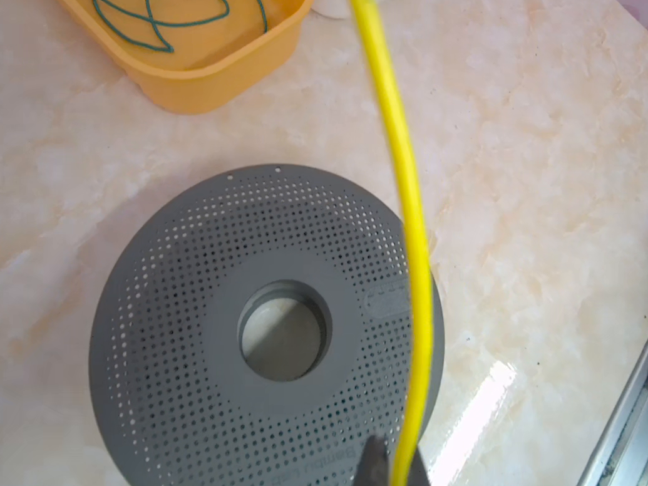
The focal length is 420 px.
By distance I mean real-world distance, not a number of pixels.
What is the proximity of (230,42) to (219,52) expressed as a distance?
0.047 feet

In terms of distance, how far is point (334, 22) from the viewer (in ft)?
1.327

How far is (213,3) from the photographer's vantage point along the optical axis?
38.7 cm

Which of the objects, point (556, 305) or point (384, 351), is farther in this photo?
point (556, 305)

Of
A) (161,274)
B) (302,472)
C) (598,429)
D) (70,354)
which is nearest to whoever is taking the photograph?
(302,472)

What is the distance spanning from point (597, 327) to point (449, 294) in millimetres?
146

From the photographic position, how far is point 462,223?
364 millimetres

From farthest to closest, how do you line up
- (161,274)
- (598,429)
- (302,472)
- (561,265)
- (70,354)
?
(561,265) → (598,429) → (70,354) → (161,274) → (302,472)

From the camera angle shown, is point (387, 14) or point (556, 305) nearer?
point (556, 305)

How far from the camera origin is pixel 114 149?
0.346 meters

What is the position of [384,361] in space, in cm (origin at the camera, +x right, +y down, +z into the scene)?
(3.8, 6.7, 25.8)

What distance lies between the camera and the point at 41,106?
0.349 meters

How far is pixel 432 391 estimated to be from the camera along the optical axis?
256 mm

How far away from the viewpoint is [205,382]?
245 millimetres

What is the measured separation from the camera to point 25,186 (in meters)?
0.332

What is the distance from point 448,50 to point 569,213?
0.654 feet

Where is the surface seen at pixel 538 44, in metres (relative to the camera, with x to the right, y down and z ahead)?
(0.245, -0.211, 0.436)

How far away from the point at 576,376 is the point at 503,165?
0.190m

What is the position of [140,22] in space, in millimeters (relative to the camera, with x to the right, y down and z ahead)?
(-150, -174, 373)

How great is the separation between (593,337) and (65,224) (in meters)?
0.431

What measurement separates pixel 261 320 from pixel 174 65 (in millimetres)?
211

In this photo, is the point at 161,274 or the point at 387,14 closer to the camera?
the point at 161,274

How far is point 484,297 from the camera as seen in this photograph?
1.140 ft
